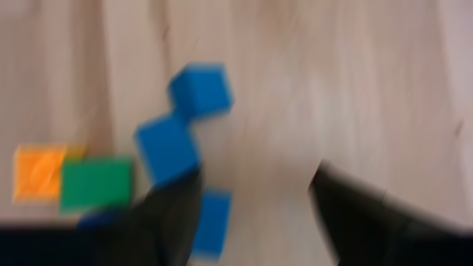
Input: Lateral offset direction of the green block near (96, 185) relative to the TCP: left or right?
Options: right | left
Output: left
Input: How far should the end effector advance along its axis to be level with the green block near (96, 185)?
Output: 3 cm
